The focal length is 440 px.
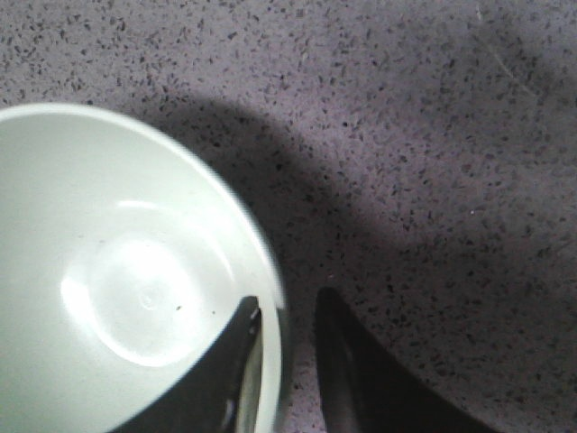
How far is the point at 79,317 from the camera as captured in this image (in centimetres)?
17.4

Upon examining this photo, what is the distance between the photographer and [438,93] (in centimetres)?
15.7

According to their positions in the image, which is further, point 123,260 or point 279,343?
point 123,260

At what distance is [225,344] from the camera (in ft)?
0.286

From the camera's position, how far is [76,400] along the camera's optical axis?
0.166 m

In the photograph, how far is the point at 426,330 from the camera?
16.0cm

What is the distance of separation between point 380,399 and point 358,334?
0.87 inches

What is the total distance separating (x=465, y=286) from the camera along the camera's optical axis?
0.517 feet

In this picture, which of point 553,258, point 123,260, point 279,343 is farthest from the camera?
point 123,260

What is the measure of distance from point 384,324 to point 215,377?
0.100m

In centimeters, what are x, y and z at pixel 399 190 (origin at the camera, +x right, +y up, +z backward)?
(4.1, 0.5, -16.1)

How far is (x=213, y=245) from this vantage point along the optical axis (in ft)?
0.539

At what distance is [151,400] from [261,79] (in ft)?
0.422

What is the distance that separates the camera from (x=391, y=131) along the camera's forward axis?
0.527 feet

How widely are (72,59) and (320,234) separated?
0.122 metres

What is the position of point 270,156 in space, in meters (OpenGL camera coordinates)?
(-0.006, 0.019, -0.168)

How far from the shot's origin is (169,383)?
171 mm

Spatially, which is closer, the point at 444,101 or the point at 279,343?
the point at 279,343

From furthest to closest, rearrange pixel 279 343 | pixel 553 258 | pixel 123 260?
pixel 123 260
pixel 553 258
pixel 279 343

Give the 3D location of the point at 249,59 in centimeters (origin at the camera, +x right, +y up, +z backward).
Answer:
(-1.4, 5.6, -16.9)

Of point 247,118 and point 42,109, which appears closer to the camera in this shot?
point 42,109

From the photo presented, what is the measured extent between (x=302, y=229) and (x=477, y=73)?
82 mm

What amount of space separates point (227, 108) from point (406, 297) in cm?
9.7
